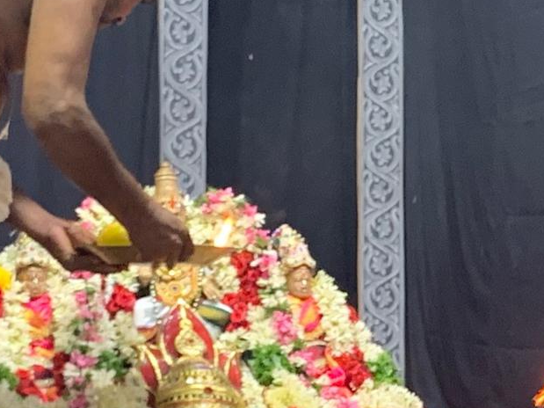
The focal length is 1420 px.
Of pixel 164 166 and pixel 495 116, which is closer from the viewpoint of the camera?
pixel 164 166

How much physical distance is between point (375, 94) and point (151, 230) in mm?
4697

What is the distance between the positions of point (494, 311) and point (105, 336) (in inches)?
148

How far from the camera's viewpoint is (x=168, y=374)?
3629 millimetres

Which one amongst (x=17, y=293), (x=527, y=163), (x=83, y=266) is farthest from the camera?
(x=527, y=163)

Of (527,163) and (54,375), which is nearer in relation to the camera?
(54,375)

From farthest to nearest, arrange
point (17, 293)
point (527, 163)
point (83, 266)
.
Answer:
point (527, 163) → point (17, 293) → point (83, 266)

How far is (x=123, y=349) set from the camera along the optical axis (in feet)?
12.0

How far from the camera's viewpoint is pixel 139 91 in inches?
277

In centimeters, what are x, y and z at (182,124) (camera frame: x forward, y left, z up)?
(705, 44, 39)

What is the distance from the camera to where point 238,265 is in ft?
13.5

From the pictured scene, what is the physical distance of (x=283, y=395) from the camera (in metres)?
3.69

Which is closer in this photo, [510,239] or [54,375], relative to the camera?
[54,375]

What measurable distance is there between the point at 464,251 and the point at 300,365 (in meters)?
3.60

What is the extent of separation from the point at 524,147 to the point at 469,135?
0.57 m

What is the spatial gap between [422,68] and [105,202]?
199 inches

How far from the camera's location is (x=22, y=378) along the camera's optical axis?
3.51 m

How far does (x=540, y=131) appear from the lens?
6.72m

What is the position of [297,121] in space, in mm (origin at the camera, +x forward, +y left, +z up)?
(7605, -137, 438)

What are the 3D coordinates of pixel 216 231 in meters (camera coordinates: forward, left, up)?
(4.03, 0.16, -0.08)

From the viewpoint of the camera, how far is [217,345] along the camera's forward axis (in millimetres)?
3879

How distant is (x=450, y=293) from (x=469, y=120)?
36.1 inches

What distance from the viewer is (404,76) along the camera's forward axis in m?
7.78
